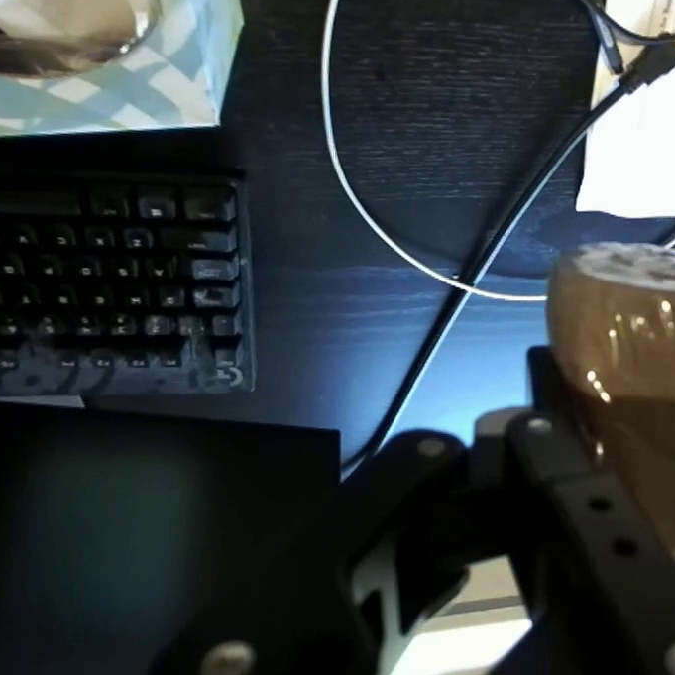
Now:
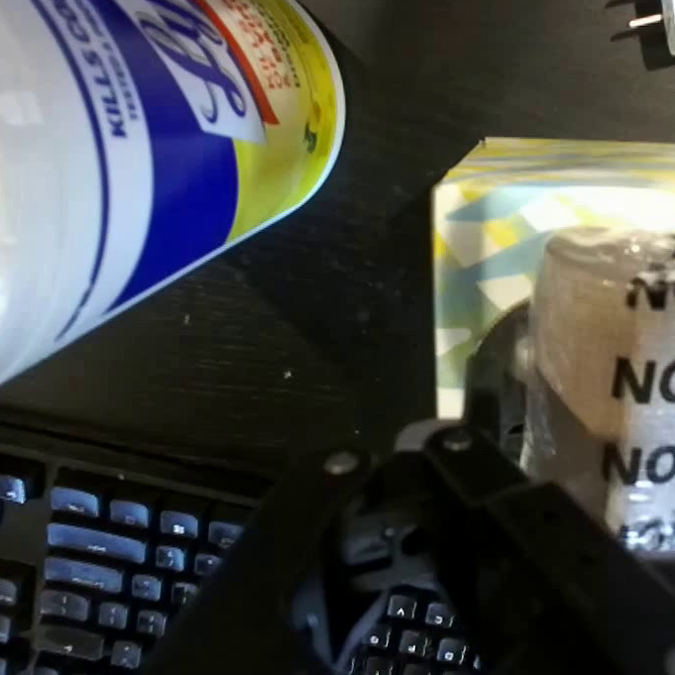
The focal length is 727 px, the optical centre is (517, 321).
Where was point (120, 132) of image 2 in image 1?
out of view
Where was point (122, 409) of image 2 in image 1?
out of view
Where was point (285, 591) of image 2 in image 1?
on the gripper
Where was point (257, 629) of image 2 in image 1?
on the gripper
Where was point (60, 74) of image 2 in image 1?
out of view
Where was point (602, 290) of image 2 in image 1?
moved
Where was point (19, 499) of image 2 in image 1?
out of view
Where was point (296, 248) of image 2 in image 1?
out of view
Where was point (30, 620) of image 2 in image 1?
out of view
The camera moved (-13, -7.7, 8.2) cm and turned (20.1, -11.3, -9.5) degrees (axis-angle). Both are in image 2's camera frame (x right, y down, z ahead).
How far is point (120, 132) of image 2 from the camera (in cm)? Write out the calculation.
Same point in image 1: out of view, so can't triangulate
Depth by eye ~ 14.3 cm
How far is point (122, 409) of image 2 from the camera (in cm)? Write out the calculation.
Same point in image 1: out of view, so can't triangulate
Depth by eye ~ 36.1 cm
